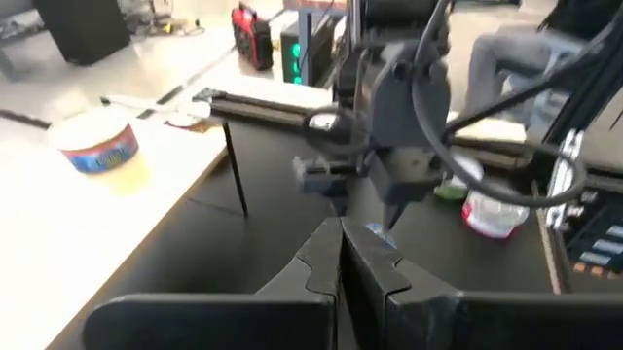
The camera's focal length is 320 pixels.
[request] What's the distance from my viewpoint to the spot at (45, 171)? No need to be exact. Answer in a sentence.
[reply] It's about 37 centimeters away.
[request] what depth is the spot at (125, 23) at
No need to be exact. Tell me briefly.
[reply] Approximately 306 centimeters.
[request] Depth-wise, the spot at (239, 148) or the spot at (186, 119): which comes first? Answer in a sentence.
[reply] The spot at (186, 119) is closer to the camera.
[request] Between the spot at (409, 272) and the spot at (239, 148), what's the distance? No need to be exact. Tell me briefly.
[reply] 61 centimeters
[request] What's the length of the vector from the spot at (125, 23) to the spot at (244, 212)? No need to be exact. Tell me briefly.
[reply] Straight line: 346 centimeters.
[request] The spot at (244, 212) is how far from the camera? No need to be exact. Answer in a sentence.
[reply] Its depth is about 52 centimeters.
